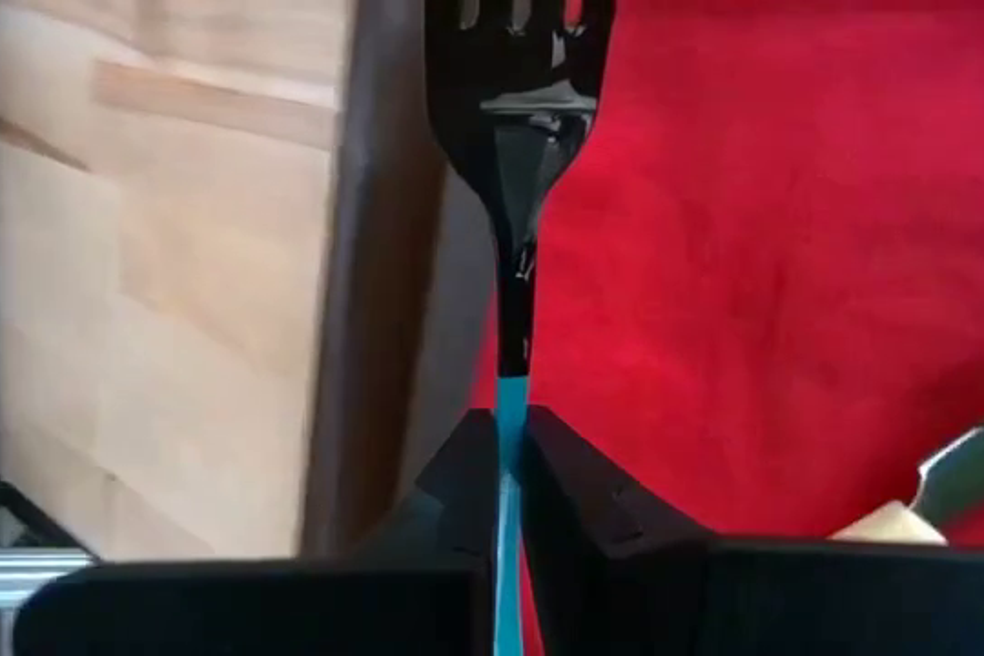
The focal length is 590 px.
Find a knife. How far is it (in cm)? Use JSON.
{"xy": [968, 472], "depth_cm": 10.3}
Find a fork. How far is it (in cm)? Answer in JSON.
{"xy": [514, 70], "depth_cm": 8.8}
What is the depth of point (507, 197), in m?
0.092
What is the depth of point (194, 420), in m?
0.238
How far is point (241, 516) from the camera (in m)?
0.231
